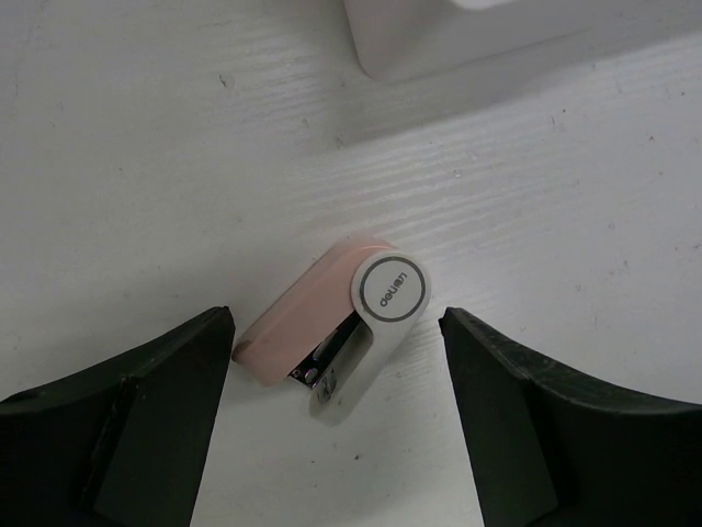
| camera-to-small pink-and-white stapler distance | 6 inches |
